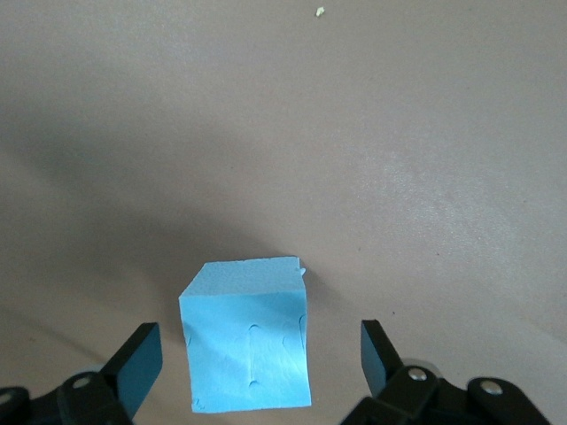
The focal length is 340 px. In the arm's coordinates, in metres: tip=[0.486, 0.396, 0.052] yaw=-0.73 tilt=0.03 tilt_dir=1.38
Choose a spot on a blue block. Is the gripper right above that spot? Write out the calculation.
Blue block: at (248, 335)
Spot straight below the gripper: (263, 338)
Offset right in the image ≈ -0.004 m
Offset up in the image ≈ 0.012 m
Image right, in the arm's axes = (cos(yaw), sin(yaw)) = (cos(-0.73), sin(-0.73)) = (0.745, -0.667)
Image up, in the arm's axes = (-sin(yaw), cos(yaw)) = (0.667, 0.745)
Move = offset right * image right + offset up * image up = -0.004 * (0.745, -0.667) + 0.012 * (0.667, 0.745) = (0.005, 0.012) m
Goal = tip + move = (0.486, 0.396) + (0.005, 0.012) = (0.491, 0.408) m
Length of the move = sqrt(0.005^2 + 0.012^2) = 0.013 m
Lined up (within 0.02 m)? 0.013 < 0.02, so yes
